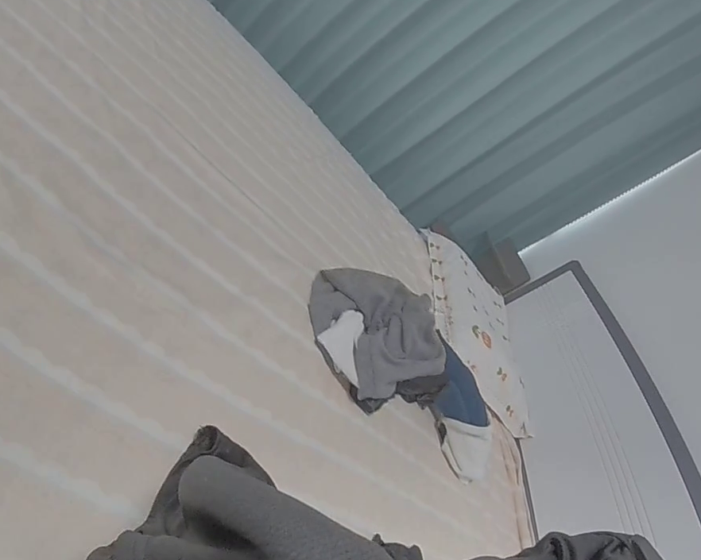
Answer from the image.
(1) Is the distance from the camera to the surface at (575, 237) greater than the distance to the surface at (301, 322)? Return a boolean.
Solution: True
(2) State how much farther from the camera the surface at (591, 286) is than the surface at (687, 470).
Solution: Roughly 0.652 meters.
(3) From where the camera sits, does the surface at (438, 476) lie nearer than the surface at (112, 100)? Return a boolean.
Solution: False
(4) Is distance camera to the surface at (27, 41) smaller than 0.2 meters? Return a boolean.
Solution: False
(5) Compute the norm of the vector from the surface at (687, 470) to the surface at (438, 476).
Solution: Roughly 0.641 meters.
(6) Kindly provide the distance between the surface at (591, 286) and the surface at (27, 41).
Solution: Roughly 1.659 meters.
